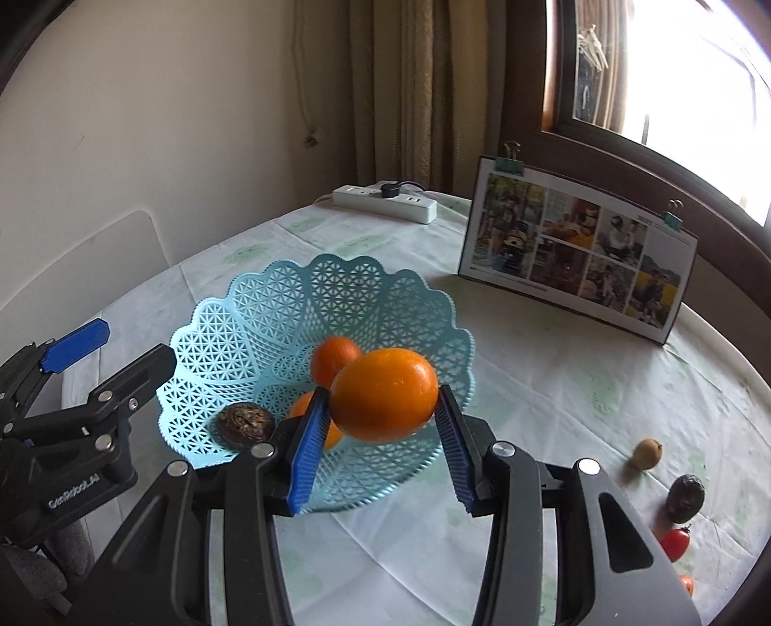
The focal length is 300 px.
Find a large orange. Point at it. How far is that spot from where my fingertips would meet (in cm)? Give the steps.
Where the fingertips would meet: pixel (385, 398), depth ≈ 12.9 cm
Large orange: pixel (384, 396), depth ≈ 10.1 cm
Forward = object depth - fingertip depth = 10.1 - 12.9 = -2.8 cm
Right of the fingertips ≈ -0.1 cm
Down from the fingertips ≈ -0.9 cm
Total distance = √(forward² + right² + down²) = √((-2.8)² + (-0.1)² + (-0.9)²) = 2.9 cm
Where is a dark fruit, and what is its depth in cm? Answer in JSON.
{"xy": [245, 424], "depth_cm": 16.3}
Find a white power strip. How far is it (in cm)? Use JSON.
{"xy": [362, 199], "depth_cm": 47.6}
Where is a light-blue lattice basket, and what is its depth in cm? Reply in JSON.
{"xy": [247, 344], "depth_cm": 23.5}
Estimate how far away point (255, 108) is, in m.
0.546
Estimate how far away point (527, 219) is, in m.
0.281
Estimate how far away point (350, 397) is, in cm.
10.4
